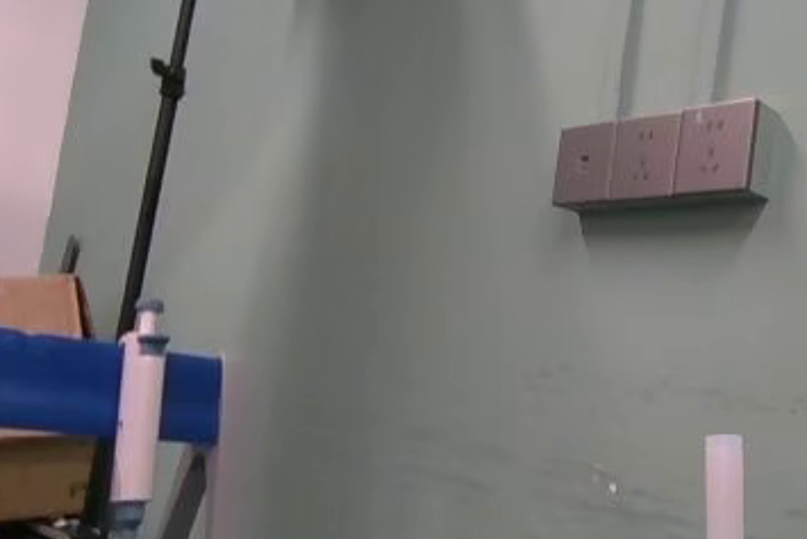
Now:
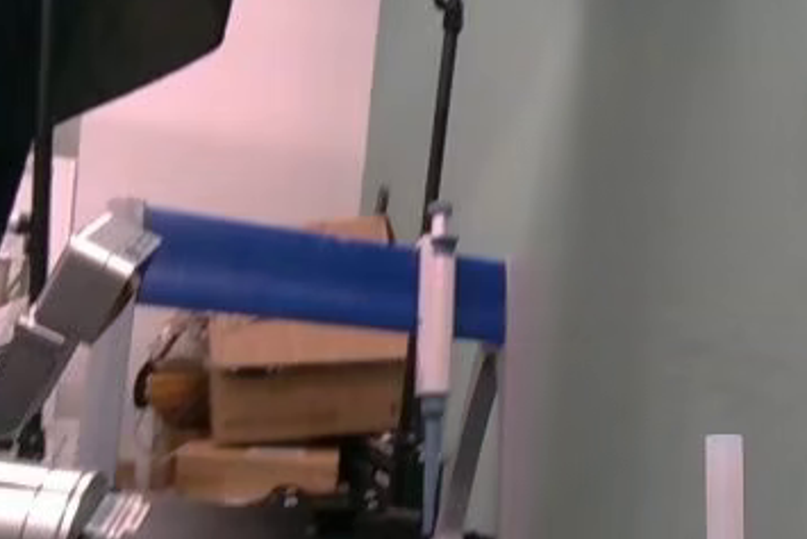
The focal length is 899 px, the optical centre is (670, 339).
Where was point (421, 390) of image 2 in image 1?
[117, 497]
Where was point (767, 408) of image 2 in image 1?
[492, 499]
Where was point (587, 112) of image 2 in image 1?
[318, 189]
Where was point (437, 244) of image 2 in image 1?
[145, 343]
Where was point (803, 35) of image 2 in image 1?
[537, 144]
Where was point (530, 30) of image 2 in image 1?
[260, 97]
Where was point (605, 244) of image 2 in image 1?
[332, 326]
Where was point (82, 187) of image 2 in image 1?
out of view
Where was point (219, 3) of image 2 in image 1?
out of view
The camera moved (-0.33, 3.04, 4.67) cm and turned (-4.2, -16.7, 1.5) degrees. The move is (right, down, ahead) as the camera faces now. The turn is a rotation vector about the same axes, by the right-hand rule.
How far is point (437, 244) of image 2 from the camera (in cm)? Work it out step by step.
Same point in image 1: (145, 343)
Lens distortion: small
With the camera's turn undone = (145, 343) rotated by (4.2, 16.7, -1.5) degrees = (452, 289)
Disparity in y = 289 - 244 = 45 px
Pixels from centre = 289 - 339 = -50 px
Depth = (focal length · move down - pixels from centre · move ahead) / disparity = (899 · 3.04 - (-50) · 4.67) / 45 = (2732.96 - (-233.5)) / 45 = 2966.46 / 45 = 65.9 cm
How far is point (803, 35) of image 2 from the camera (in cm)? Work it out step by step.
Same point in image 1: (537, 144)
Lens distortion: small
With the camera's turn undone = (537, 144) rotated by (4.2, 16.7, -1.5) degrees = (795, 74)
Disparity in y = 74 - 35 = 39 px
Pixels from centre = 74 - 339 = -265 px
Depth = (focal length · move down - pixels from centre · move ahead) / disparity = (899 · 3.04 - (-265) · 4.67) / 39 = (2732.96 - (-1237.55)) / 39 = 3970.51 / 39 = 101.8 cm
